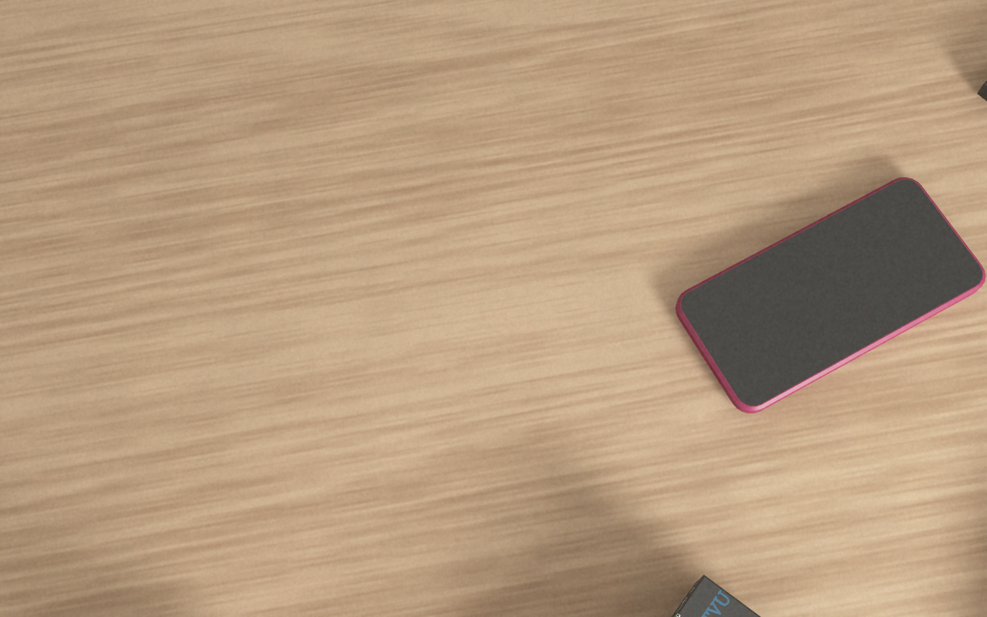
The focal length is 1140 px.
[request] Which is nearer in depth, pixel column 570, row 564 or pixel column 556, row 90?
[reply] pixel column 570, row 564
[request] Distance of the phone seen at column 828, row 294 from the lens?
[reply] roughly 556 mm
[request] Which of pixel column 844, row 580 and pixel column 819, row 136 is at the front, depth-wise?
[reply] pixel column 844, row 580
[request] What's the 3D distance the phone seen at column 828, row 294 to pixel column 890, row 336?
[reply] roughly 35 mm
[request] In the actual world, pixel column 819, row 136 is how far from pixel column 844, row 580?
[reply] roughly 228 mm
